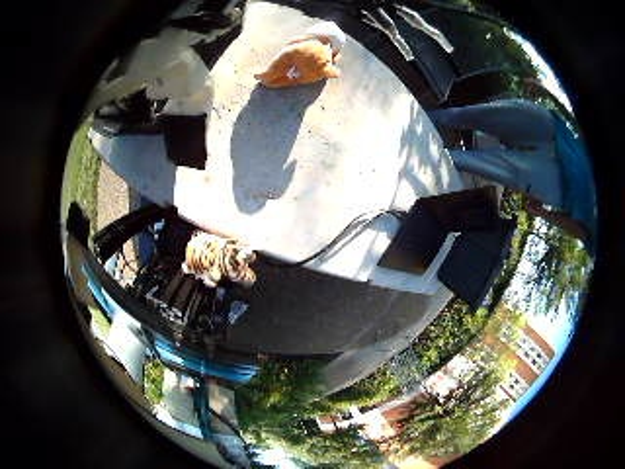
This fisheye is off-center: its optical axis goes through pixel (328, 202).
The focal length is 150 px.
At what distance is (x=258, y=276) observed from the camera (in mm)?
873

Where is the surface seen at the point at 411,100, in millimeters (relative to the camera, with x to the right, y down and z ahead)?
(252, -342, 325)

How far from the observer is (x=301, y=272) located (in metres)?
0.97

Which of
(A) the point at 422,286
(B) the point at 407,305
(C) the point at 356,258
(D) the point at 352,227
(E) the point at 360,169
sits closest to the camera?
(E) the point at 360,169

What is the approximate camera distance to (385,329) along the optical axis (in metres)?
1.72

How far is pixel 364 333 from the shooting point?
1.54m

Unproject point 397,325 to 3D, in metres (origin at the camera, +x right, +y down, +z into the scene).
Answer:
(1.121, 1.718, 1.830)

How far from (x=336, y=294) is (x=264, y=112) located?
1.25 meters

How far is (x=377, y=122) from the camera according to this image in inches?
12.25

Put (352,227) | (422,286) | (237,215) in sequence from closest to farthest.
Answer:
1. (237,215)
2. (352,227)
3. (422,286)

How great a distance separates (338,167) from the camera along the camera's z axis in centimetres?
31.4

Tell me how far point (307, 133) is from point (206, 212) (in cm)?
26.4

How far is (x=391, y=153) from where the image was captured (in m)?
0.35

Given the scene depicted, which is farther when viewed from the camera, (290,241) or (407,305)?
(407,305)

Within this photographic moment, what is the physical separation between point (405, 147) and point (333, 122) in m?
0.22

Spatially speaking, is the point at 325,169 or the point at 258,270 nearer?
the point at 325,169

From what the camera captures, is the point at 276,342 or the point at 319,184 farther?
the point at 276,342

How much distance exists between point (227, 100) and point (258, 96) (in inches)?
2.42

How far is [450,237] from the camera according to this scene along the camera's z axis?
2.011 feet

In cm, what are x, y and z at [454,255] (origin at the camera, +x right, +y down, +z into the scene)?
(67.9, 20.7, 60.9)

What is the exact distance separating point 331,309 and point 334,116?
137.5 centimetres

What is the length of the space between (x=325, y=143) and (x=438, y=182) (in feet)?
1.47

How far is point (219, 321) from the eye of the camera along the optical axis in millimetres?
531
